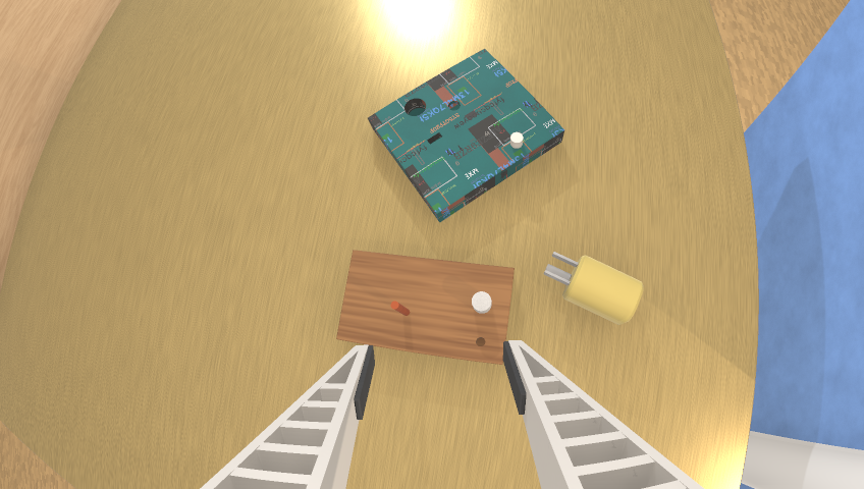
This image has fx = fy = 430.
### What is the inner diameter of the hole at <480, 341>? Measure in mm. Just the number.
6

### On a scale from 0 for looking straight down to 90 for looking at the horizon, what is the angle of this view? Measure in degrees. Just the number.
18

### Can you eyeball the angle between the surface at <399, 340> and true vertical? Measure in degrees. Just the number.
90

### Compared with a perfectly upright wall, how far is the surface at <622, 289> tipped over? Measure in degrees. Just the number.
88

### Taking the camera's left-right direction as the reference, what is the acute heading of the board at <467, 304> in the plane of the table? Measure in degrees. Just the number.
9

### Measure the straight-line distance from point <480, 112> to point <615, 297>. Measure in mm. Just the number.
157

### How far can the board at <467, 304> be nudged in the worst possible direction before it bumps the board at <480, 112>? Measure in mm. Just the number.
29

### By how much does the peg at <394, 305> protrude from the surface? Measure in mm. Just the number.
31

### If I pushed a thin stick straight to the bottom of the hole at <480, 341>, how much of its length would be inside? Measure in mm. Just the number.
6

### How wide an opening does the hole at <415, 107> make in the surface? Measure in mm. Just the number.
16

